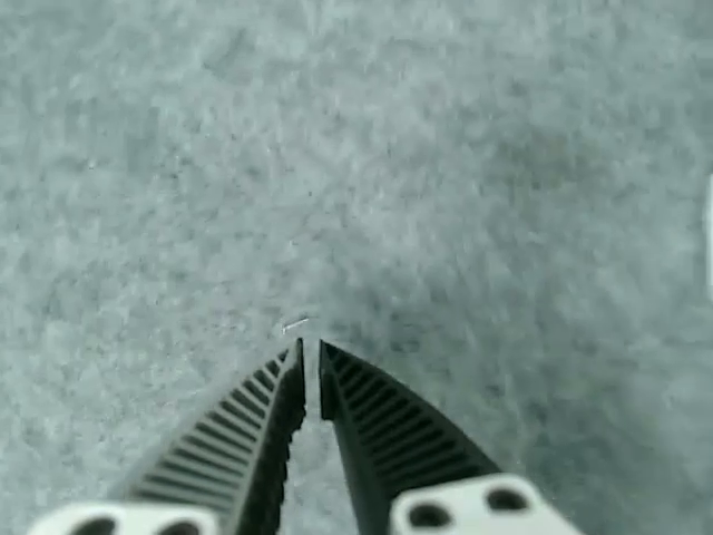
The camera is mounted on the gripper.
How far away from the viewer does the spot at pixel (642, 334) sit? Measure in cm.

17.6 cm

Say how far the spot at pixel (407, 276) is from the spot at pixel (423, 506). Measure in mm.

103 mm

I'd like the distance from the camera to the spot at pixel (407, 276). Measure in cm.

16.9 cm

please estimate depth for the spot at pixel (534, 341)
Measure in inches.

6.8 in

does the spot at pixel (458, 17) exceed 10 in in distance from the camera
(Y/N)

N

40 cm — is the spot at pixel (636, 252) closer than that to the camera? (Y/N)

Y

